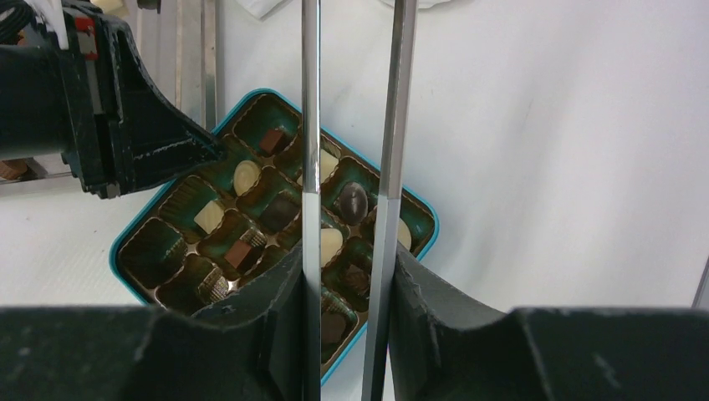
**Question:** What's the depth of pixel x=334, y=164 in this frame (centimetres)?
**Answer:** around 29.9 cm

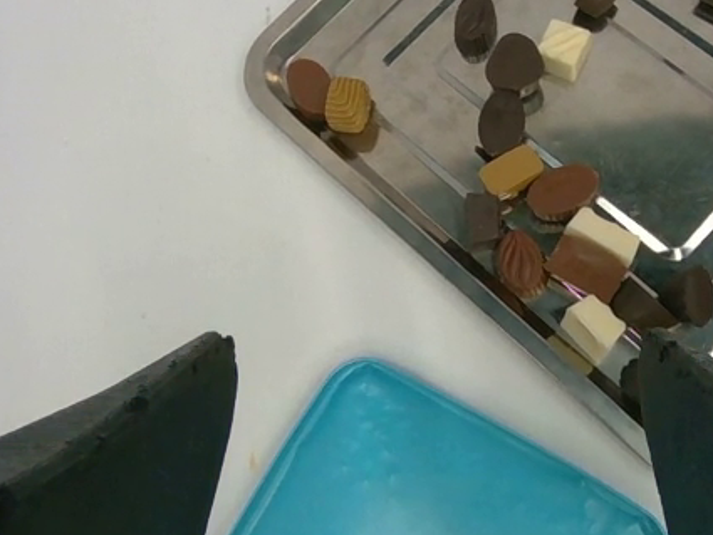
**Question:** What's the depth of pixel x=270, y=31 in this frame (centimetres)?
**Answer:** around 43.2 cm

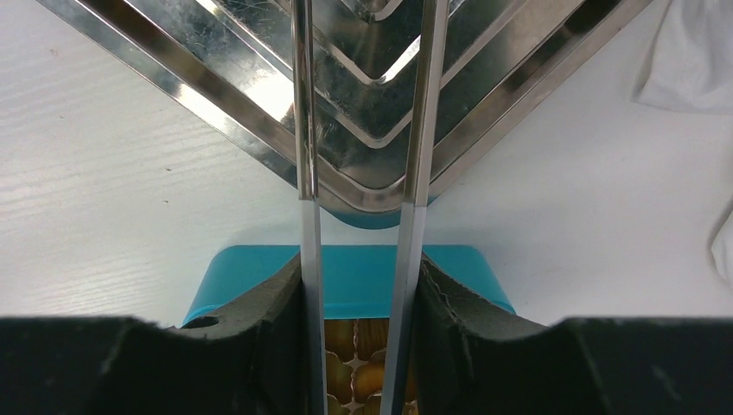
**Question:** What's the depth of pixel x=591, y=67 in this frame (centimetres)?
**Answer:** around 19.4 cm

